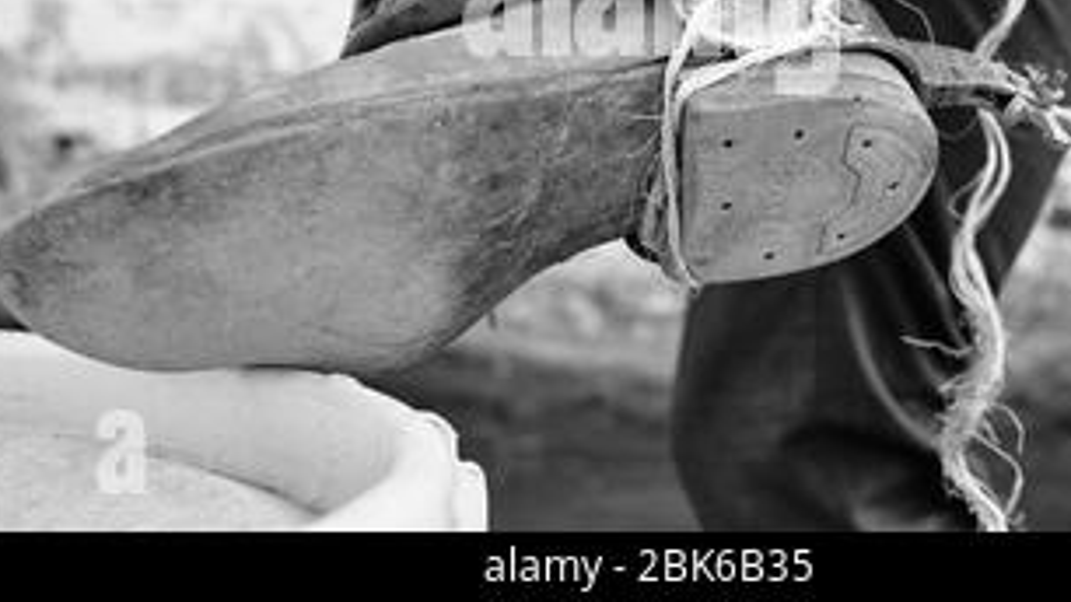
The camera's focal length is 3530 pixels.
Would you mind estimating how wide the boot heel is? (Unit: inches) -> approximately 3 inches
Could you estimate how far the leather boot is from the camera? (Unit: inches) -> approximately 37 inches
